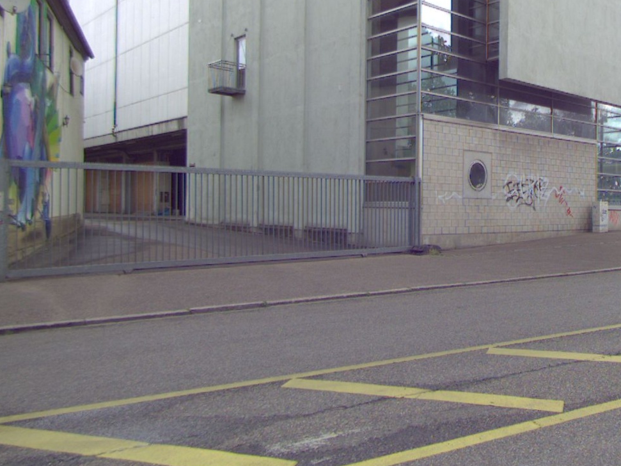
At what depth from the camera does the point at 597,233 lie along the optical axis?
19.4 m

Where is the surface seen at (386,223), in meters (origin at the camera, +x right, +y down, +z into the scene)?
(2.23, -0.25, 18.18)

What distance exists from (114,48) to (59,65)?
20918 mm

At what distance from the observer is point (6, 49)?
14108 mm

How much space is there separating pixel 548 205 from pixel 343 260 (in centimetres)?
1030

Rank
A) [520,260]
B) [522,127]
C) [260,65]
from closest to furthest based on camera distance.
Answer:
[520,260], [522,127], [260,65]

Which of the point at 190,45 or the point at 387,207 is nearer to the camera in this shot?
the point at 387,207

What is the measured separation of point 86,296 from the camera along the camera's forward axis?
9.96m

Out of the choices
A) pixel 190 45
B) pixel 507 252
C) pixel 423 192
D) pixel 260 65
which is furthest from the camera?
pixel 190 45

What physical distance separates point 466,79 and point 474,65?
561 millimetres

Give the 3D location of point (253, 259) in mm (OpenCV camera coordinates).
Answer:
(-1197, 549, 14441)

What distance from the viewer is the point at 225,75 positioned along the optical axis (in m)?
25.8

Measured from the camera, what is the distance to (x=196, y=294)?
10.0 m

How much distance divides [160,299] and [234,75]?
1750 cm

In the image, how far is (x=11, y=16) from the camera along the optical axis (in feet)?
47.7

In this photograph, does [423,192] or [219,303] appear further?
[423,192]

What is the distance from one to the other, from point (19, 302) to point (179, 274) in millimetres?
2949

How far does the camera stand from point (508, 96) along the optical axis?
19452 mm

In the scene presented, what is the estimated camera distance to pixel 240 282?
1113cm

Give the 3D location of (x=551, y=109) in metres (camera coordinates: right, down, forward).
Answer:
(8.41, -4.12, 20.84)

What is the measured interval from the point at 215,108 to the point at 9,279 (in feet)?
52.6

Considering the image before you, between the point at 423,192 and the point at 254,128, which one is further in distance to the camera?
the point at 254,128

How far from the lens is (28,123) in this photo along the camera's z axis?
642 inches
